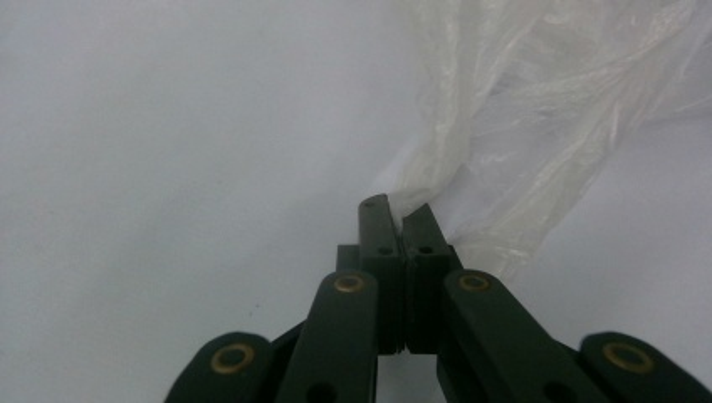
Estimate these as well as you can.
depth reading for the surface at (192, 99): 5.0 inches
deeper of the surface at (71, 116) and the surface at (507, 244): the surface at (71, 116)
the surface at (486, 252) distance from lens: 4.2 inches
